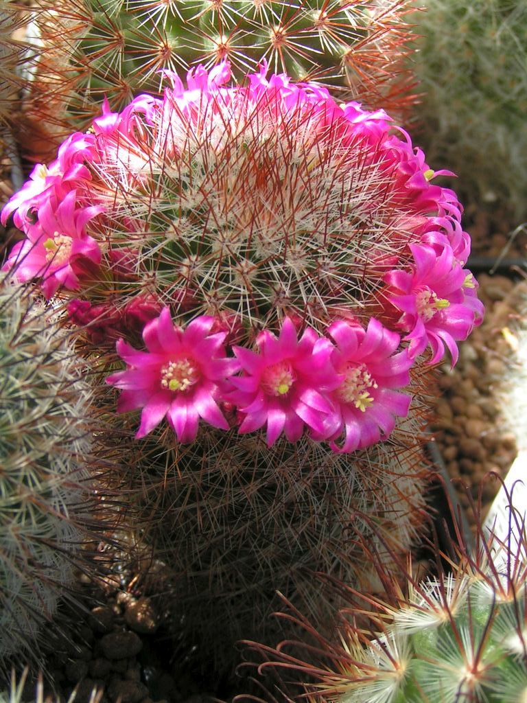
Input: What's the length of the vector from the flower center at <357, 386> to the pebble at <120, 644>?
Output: About 7.7 cm.
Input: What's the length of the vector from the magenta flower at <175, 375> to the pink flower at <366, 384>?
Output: About 3.0 cm.
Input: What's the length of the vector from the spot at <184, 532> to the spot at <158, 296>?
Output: About 4.6 cm.
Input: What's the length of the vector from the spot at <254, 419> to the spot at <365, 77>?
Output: About 10.2 cm.
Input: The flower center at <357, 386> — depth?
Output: About 17.7 cm.
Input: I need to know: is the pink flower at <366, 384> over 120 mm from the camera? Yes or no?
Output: Yes.
